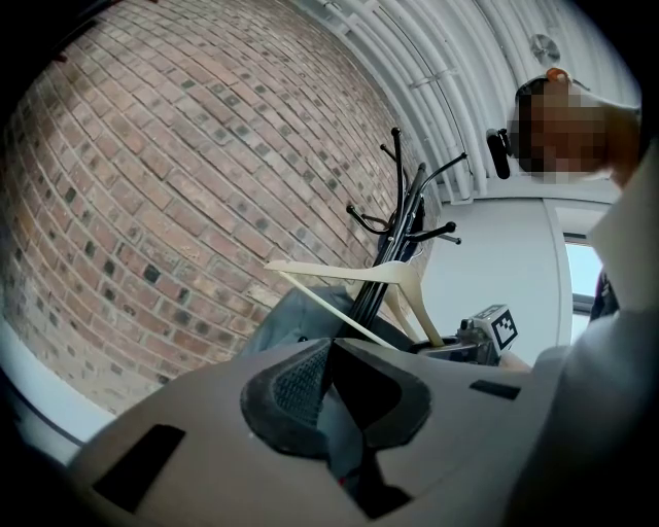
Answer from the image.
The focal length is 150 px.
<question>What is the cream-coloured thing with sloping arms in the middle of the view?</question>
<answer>A clothes hanger</answer>
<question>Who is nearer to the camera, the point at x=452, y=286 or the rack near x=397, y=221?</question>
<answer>the rack near x=397, y=221</answer>
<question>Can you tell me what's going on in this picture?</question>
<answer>A wide-angle, tilted view from a gripper shows a black coat stand and a pale clothes hanger in front of a brick wall, with a person whose face is pixelated at the upper right.</answer>
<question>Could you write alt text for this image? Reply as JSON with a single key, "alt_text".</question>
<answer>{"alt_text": "Fisheye view of a coat stand and a light-coloured hanger beside a brick wall, with a person with a blurred face at the right."}</answer>
